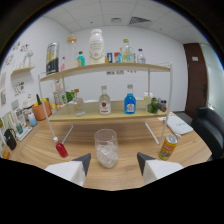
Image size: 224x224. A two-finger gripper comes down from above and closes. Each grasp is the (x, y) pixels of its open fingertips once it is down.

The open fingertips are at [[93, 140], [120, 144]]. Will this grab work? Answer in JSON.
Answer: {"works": true}

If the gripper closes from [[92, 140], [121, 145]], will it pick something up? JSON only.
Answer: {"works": true}

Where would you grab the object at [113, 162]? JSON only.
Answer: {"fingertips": [[92, 144], [120, 141]]}

